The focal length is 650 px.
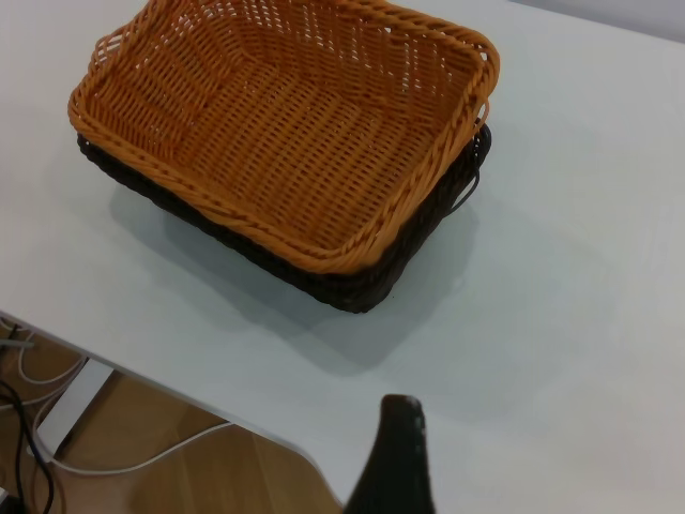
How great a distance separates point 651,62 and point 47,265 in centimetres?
61.5

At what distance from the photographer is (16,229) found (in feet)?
1.938

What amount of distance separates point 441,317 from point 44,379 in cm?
108.7

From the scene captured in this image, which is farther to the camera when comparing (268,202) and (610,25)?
(610,25)

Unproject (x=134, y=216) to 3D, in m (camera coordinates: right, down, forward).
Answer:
(-0.184, -0.042, 0.593)

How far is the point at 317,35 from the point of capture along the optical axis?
0.531m

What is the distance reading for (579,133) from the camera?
0.622m

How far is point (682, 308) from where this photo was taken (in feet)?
1.706

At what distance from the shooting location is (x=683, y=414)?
47.5 centimetres

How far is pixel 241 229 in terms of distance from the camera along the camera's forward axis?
0.420m

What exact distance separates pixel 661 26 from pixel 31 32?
2.268 ft

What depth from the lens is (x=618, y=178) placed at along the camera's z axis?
1.943ft

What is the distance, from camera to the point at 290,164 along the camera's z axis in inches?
21.36

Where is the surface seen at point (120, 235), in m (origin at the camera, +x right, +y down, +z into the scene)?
(-0.193, -0.025, 0.583)

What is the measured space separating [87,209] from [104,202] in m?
0.016

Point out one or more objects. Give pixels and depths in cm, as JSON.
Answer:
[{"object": "black basket", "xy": [354, 284], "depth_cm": 43.1}, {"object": "brown basket", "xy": [288, 129], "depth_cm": 56.0}]

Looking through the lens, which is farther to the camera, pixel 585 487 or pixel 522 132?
pixel 522 132

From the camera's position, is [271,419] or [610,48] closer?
[271,419]
